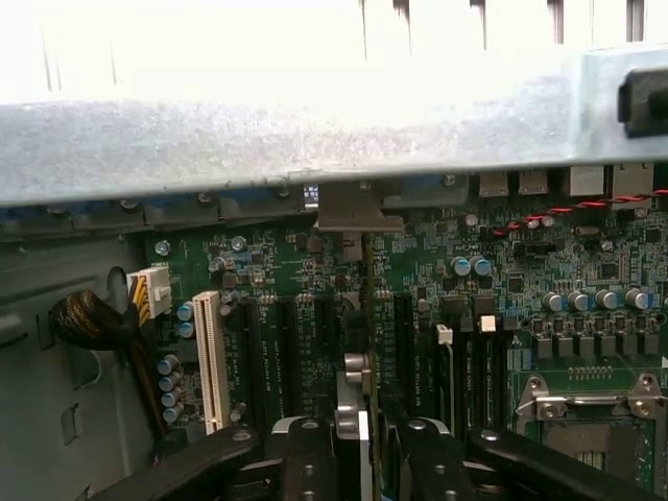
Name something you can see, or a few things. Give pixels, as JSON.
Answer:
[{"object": "gpu", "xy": [356, 382]}]

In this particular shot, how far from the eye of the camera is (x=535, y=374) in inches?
8.42

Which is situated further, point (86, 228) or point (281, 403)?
point (281, 403)

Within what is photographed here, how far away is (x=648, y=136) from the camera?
0.06 meters

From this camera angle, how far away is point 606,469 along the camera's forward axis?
0.709 feet

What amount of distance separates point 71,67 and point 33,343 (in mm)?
161

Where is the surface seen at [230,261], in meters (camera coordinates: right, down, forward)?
(-0.055, 0.003, 0.218)

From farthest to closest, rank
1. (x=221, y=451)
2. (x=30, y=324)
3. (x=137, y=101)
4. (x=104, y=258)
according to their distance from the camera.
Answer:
(x=104, y=258), (x=30, y=324), (x=221, y=451), (x=137, y=101)

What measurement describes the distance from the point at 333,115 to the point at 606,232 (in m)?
0.20

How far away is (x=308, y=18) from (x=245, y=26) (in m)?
0.03

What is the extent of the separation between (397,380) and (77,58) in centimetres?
25.0

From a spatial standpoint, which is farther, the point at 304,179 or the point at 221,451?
the point at 221,451

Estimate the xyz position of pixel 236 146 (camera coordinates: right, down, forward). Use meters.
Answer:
(-0.015, -0.017, 0.062)

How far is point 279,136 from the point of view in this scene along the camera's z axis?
62 mm

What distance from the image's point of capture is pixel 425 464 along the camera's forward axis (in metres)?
0.08

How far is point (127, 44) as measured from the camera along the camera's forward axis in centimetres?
22.4

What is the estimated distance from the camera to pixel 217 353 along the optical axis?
0.704 feet

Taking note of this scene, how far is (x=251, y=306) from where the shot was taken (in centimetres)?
21.3
